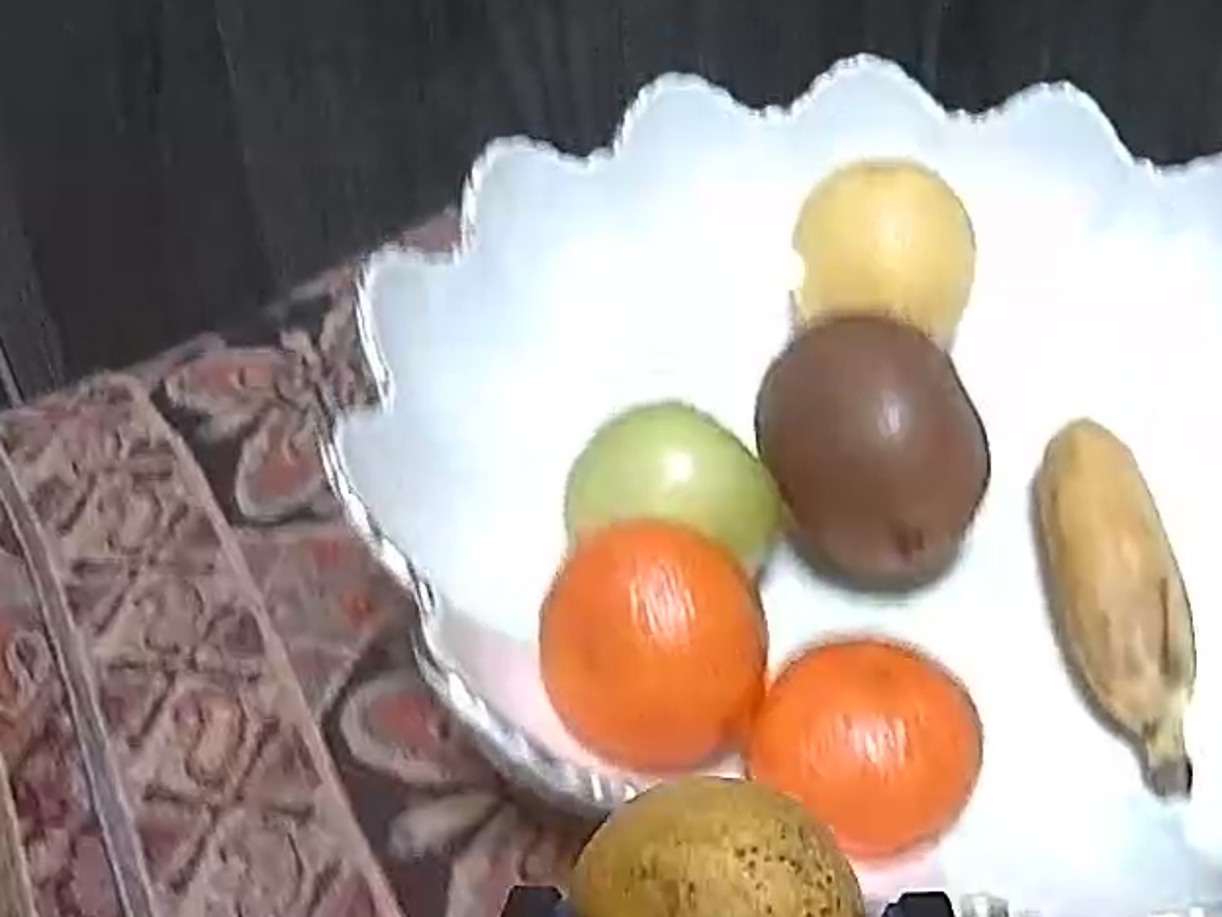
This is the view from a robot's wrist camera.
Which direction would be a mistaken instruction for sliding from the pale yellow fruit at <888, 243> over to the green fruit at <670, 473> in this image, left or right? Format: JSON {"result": "right"}
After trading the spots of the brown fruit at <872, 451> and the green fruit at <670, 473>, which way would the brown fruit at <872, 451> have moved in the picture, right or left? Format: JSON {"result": "left"}
